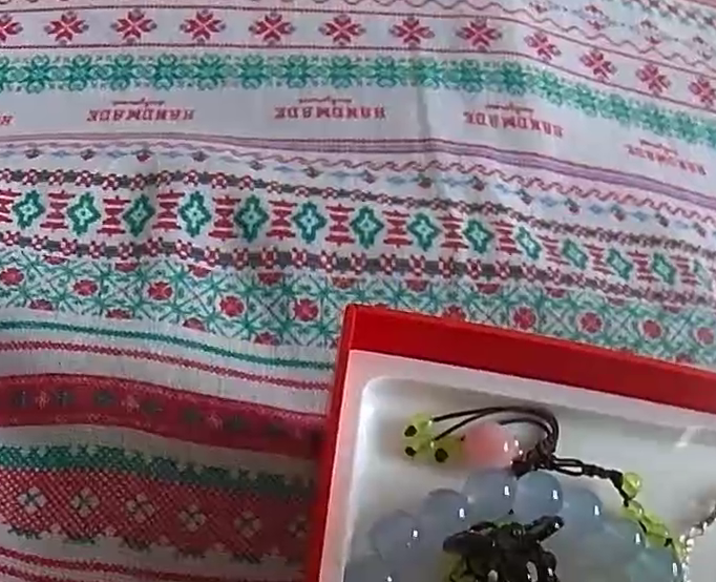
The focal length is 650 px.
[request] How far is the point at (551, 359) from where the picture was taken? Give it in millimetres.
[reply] 179
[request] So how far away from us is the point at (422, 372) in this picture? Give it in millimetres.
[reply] 180
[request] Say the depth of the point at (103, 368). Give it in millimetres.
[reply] 198
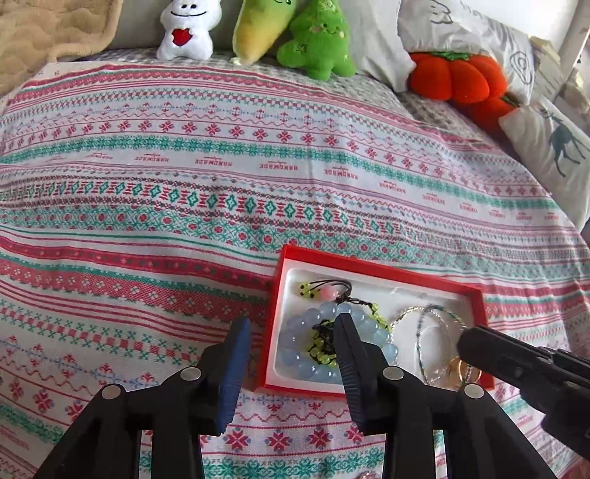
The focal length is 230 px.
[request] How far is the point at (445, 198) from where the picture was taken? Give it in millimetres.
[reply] 323
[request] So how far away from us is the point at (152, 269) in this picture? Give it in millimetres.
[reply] 184
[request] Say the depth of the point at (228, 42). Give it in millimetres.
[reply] 451
